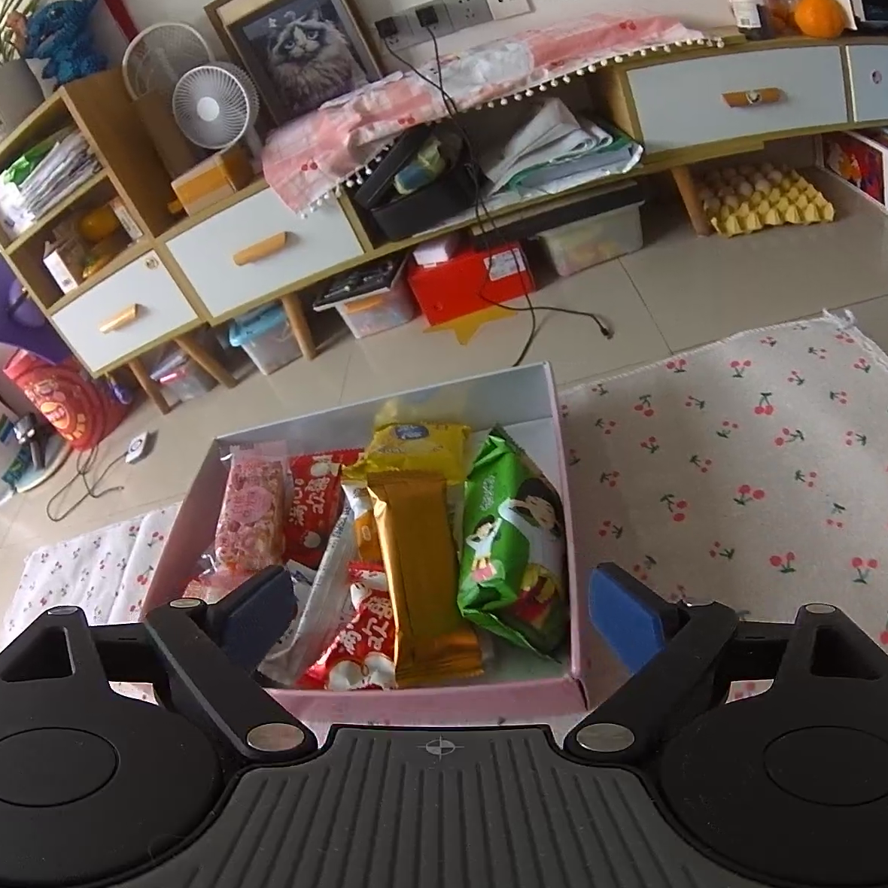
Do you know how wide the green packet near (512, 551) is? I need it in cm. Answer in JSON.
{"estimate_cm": 4.7}
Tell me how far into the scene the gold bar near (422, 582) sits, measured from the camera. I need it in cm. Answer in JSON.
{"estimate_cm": 24.6}
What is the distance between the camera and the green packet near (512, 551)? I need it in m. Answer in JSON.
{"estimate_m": 0.231}
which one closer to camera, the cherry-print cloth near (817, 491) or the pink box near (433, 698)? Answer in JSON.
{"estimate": "pink box"}
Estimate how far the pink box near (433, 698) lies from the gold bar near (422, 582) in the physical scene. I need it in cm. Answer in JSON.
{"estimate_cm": 5.4}
